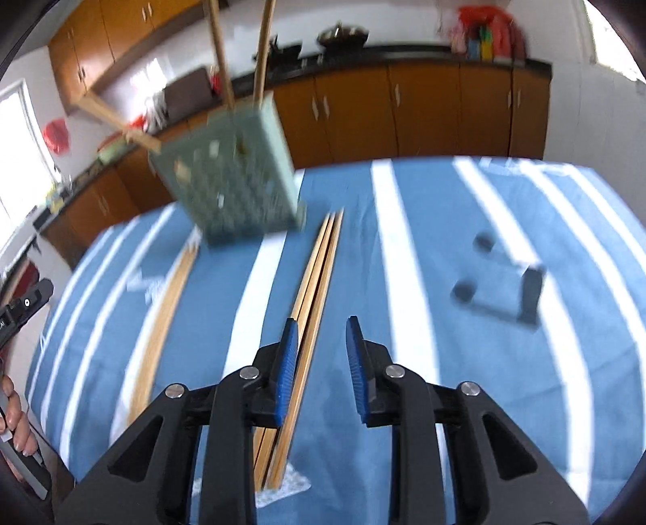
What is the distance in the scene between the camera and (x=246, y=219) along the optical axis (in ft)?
0.872

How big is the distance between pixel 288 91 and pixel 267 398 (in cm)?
136.9

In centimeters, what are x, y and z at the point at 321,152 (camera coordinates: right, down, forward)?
(-0.5, -62.7, 132.6)

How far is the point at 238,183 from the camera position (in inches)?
9.07

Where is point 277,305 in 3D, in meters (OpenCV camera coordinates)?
(-0.040, 0.038, 0.215)

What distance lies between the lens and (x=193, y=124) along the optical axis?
1.151m

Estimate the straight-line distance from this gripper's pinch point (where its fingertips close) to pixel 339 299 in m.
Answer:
0.078

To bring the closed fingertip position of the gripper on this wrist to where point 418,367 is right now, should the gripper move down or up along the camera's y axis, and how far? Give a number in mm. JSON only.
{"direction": "down", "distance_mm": 36}

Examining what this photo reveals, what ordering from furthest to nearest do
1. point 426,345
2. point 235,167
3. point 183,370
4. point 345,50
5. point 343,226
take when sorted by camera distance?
point 345,50
point 343,226
point 235,167
point 183,370
point 426,345

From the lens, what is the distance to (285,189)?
9.46 inches

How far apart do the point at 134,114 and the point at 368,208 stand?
2467 mm

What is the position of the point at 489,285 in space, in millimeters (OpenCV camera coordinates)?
(143, 20, 179)

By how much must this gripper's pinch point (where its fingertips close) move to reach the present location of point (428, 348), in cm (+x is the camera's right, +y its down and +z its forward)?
(7.4, 2.5, 3.0)

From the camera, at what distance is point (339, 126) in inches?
47.75

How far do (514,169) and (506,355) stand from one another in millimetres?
322

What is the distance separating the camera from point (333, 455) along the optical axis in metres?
0.122

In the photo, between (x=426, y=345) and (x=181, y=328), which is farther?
(x=181, y=328)

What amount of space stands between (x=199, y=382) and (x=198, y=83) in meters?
2.037

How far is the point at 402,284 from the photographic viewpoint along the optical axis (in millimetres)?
202

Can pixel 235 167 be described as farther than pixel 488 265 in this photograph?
Yes

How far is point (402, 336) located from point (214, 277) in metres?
0.203

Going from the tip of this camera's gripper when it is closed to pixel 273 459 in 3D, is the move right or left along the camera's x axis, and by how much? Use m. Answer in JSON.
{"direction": "left", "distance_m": 0.033}

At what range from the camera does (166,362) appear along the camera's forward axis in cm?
19.2

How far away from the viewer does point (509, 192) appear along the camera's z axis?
25.6cm

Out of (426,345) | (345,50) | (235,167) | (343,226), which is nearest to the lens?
(426,345)

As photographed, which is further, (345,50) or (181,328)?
(345,50)

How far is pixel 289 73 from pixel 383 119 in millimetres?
564
